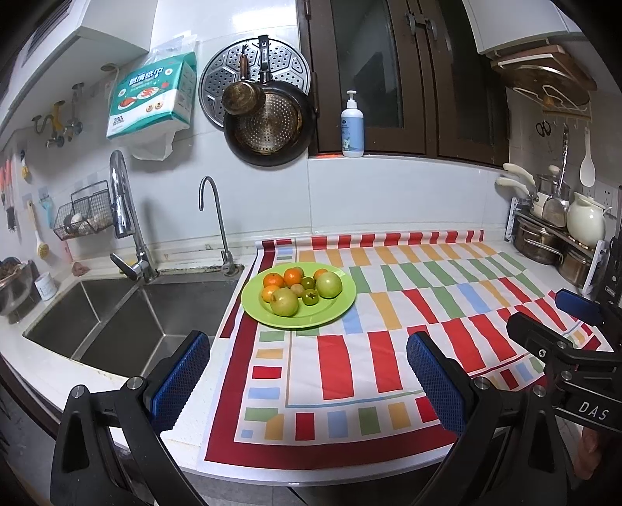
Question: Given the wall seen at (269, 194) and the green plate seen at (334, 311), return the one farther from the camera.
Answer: the wall

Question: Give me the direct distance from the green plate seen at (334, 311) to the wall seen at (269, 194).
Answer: 14.7 inches

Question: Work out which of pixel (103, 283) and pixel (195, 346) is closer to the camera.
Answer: pixel (195, 346)

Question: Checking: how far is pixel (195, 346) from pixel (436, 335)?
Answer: 14.3 inches

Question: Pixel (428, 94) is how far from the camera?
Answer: 20.8 inches

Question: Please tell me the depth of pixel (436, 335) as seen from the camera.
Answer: 13.2 inches

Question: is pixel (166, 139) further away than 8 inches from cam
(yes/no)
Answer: yes

